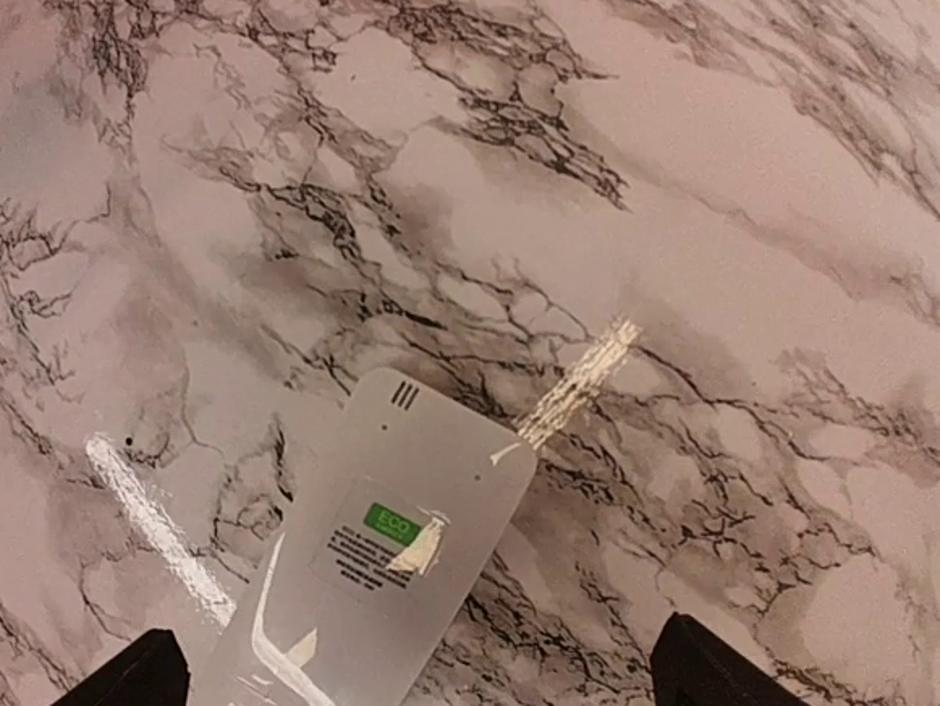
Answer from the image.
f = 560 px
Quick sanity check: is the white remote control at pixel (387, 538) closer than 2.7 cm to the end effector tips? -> no
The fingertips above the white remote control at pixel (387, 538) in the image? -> no
